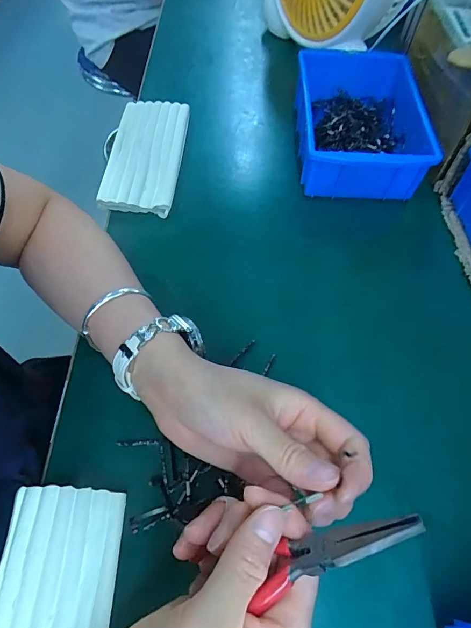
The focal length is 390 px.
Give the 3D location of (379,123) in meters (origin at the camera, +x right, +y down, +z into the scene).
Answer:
(0.179, -0.238, 0.488)

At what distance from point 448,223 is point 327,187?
134 mm

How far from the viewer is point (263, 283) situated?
424mm

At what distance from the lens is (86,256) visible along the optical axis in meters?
0.312

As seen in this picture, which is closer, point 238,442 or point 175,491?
point 238,442

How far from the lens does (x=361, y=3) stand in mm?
450

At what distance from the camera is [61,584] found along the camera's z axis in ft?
0.809

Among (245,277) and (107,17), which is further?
(107,17)

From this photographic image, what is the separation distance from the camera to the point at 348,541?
0.176 m

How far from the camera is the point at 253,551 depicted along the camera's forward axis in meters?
0.177

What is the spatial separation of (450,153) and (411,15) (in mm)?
206

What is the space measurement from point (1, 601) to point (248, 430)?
18.7 cm

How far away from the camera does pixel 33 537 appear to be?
0.841 feet

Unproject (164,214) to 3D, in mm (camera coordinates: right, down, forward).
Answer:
(-76, -107, 420)

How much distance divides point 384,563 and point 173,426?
17.6 cm

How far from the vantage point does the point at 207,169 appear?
0.477m

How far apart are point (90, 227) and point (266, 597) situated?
0.957ft

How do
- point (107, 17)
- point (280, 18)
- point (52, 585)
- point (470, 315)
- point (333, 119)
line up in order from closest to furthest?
point (52, 585) < point (470, 315) < point (333, 119) < point (280, 18) < point (107, 17)

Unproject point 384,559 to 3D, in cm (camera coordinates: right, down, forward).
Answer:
(10.3, 17.0, 27.4)

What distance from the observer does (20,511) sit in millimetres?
263

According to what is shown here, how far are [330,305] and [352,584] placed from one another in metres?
0.241

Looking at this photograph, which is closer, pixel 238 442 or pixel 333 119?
pixel 238 442

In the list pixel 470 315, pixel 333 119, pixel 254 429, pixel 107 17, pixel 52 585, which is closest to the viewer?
pixel 254 429
